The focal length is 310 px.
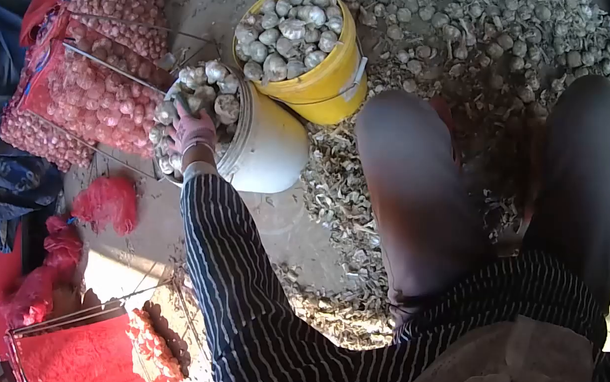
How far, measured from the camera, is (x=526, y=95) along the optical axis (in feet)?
2.087

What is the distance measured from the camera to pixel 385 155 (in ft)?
1.293

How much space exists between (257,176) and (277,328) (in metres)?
0.508

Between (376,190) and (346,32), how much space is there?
0.372 meters

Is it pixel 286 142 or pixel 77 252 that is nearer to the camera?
pixel 286 142

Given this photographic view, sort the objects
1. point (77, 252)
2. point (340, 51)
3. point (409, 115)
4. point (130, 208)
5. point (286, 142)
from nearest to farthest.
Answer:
1. point (409, 115)
2. point (340, 51)
3. point (286, 142)
4. point (130, 208)
5. point (77, 252)

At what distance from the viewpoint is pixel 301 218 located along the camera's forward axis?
36.69 inches

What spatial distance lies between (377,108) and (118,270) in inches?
57.14

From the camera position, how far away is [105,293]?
1.323 m

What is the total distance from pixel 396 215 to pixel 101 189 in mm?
1421

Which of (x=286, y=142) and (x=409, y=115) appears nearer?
(x=409, y=115)

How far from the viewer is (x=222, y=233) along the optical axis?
378mm

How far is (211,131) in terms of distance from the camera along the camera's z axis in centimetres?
54.5

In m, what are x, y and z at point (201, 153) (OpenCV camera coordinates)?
(-0.180, -0.064, 0.507)

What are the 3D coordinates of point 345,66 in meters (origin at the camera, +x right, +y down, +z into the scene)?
(0.093, -0.274, 0.631)

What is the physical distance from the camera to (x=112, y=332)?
38.19 inches

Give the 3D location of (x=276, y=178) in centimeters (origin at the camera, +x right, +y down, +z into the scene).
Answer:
(-8.0, -3.4, 85.7)

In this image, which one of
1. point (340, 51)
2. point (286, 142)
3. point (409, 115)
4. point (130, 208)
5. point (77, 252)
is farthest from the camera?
point (77, 252)

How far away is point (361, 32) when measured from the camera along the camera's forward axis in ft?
2.920

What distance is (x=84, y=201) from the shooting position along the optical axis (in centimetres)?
129.8

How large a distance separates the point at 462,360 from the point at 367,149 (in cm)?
29.1

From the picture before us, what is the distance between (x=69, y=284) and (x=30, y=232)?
0.859m
